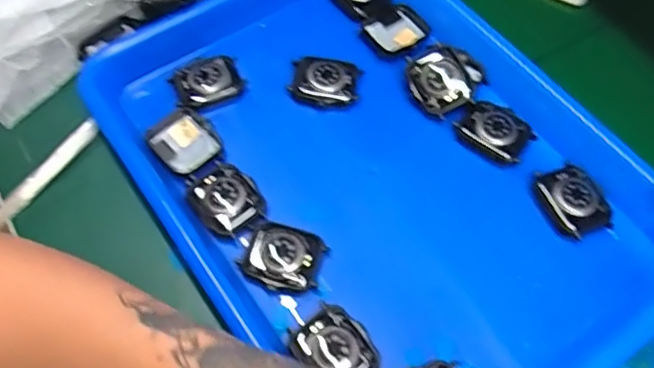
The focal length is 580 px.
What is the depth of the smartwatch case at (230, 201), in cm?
34.9
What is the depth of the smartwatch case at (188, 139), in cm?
37.0
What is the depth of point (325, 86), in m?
0.39
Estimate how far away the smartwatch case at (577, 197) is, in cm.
35.1
